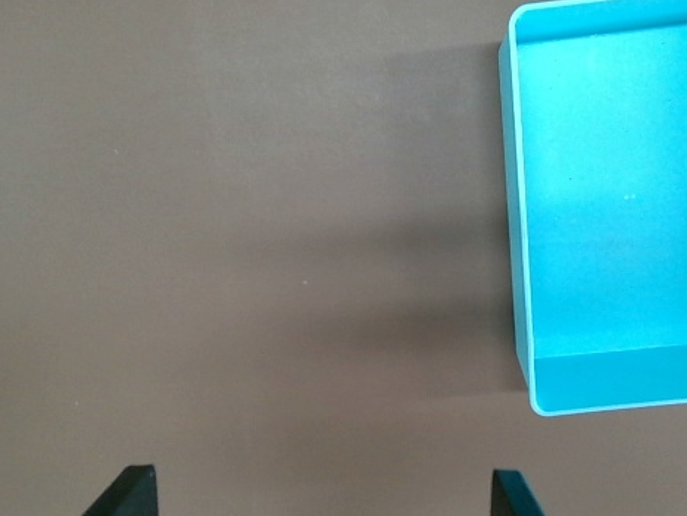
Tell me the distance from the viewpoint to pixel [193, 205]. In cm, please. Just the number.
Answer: 54.5
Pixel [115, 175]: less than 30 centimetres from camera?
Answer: no
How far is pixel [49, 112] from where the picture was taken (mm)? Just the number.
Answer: 540
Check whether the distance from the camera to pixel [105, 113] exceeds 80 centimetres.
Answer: no
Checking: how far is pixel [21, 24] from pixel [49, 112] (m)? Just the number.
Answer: 0.079
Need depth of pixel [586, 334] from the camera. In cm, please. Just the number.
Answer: 54.7
